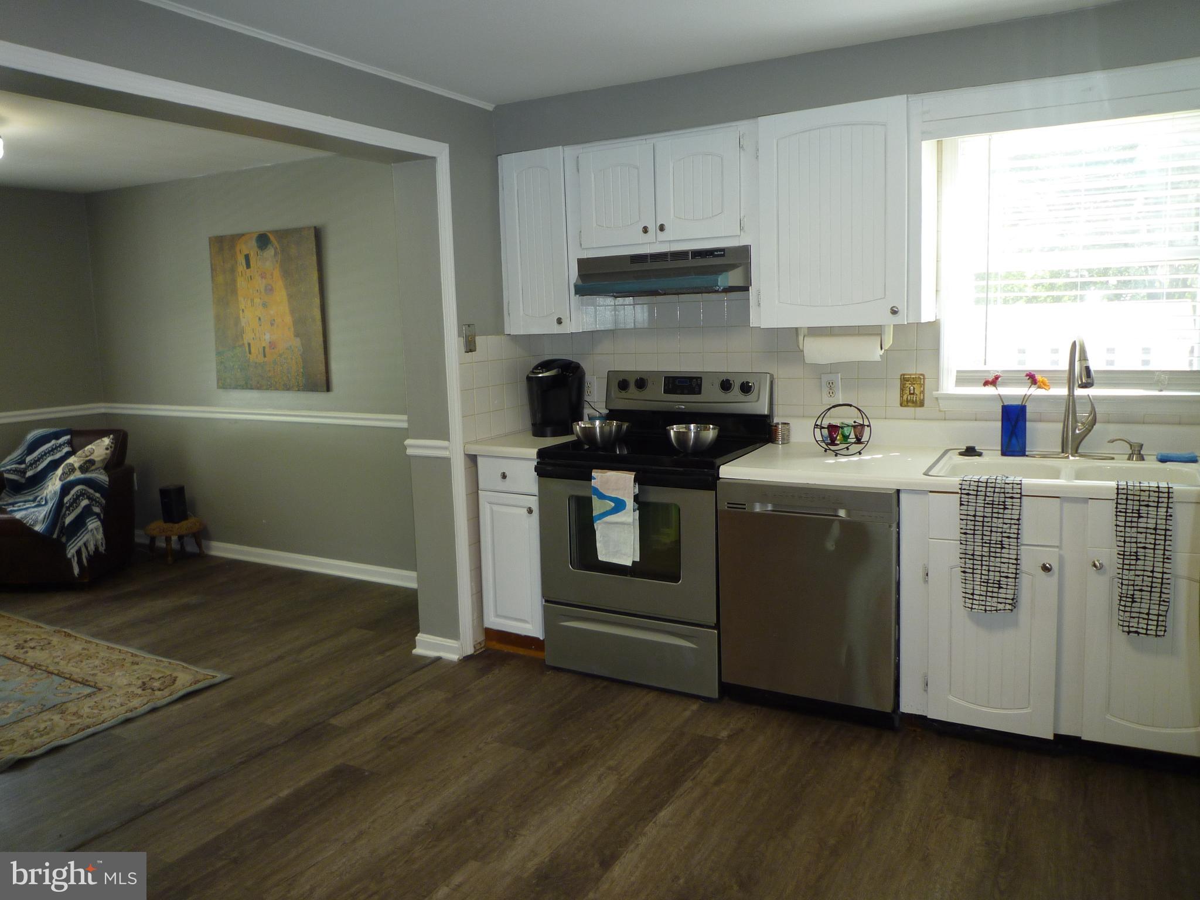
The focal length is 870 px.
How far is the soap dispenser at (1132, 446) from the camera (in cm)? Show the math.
Edge pixels: (1107, 441), (1142, 451)
Real size ≈ 12.6 cm
Size in pixels = √((1142 - 1107)² + (451 - 441)²) = 36 px
Distance = focal length × real size / size in pixels = 870 × 12.6 / 36 = 304.5 cm
